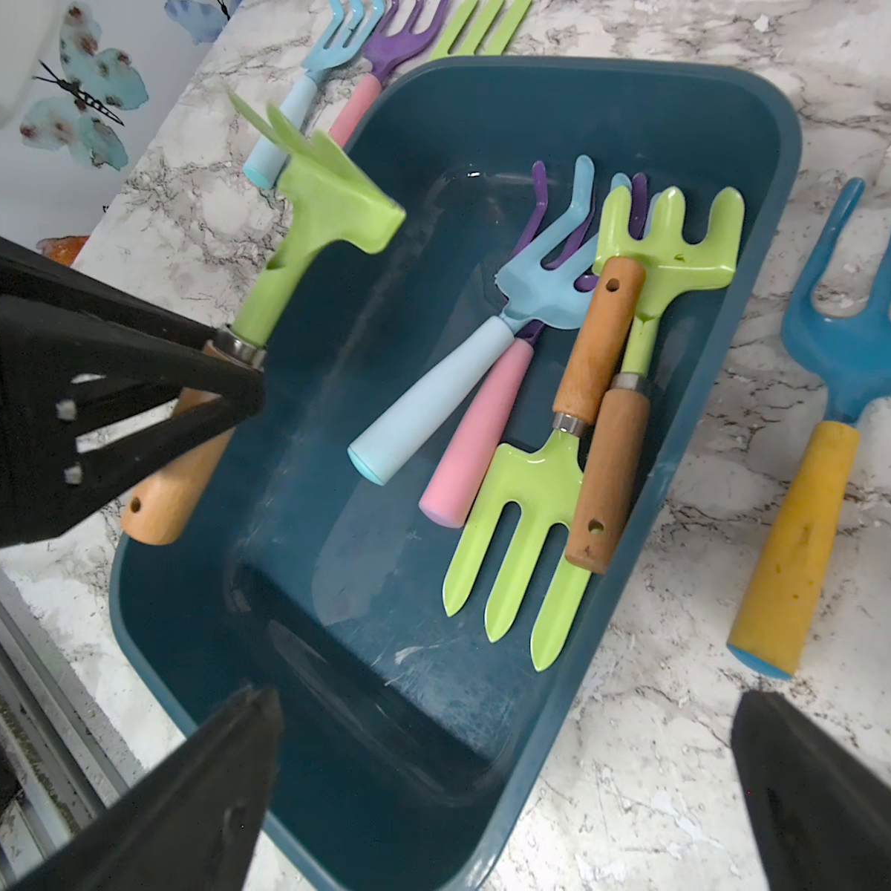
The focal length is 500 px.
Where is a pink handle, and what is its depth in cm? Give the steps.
Position in the image: (446, 503)
Edge pixels: (436, 522), (526, 342)
Apparent size = sqrt((526 - 436)^2 + (522 - 342)^2) = 201 px
Real size: about 10.1 cm
Distance = focal length * real size / apparent size = 500 * 10.1 / 201 = 25.1 cm
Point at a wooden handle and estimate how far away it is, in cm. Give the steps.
Position in the image: (600, 341)
Edge pixels: (573, 416), (630, 259)
Apparent size = sqrt((630 - 573)^2 + (416 - 259)^2) = 167 px
Real size: about 7.8 cm
Distance = focal length * real size / apparent size = 500 * 7.8 / 167 = 23.4 cm
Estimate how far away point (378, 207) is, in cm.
16.8
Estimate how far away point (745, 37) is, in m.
0.310
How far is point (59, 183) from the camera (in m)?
0.552
